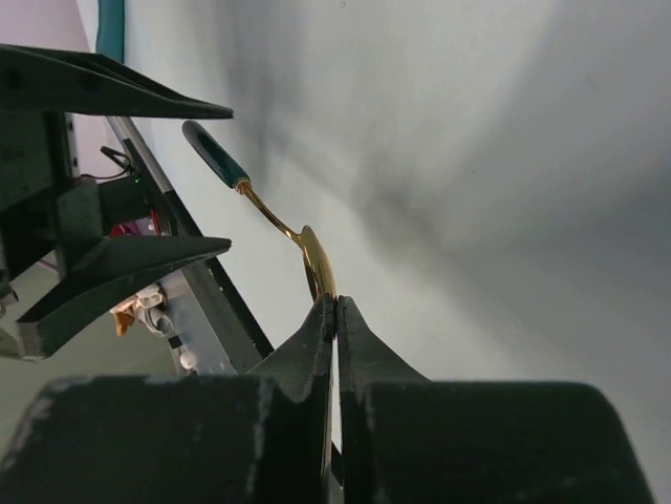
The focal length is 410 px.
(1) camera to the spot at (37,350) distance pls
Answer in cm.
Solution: 18.5 centimetres
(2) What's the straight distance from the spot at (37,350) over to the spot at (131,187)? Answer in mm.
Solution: 439 millimetres
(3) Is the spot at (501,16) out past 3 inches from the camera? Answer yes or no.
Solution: Yes
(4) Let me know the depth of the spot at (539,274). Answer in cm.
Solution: 11.9 centimetres
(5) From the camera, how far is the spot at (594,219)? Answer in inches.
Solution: 3.9 inches
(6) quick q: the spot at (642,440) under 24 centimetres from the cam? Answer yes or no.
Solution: Yes
